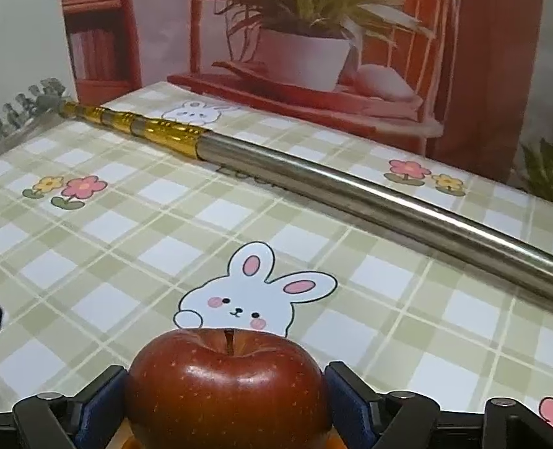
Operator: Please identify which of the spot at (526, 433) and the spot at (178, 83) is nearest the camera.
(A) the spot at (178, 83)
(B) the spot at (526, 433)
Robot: B
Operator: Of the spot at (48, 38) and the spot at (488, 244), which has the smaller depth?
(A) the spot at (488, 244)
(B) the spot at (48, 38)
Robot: A
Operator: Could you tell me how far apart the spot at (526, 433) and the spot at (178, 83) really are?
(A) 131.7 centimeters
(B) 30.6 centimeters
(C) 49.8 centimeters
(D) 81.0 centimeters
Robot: D
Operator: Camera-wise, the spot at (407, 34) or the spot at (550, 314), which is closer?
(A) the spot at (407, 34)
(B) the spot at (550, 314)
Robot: B
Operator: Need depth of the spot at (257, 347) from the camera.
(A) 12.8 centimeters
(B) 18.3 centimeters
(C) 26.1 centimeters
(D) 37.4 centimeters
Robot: A
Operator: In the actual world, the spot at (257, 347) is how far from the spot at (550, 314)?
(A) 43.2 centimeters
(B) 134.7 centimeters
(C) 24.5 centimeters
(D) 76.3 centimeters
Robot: C
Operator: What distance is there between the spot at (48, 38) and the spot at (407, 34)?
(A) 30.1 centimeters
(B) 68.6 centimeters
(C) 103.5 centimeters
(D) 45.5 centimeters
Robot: C
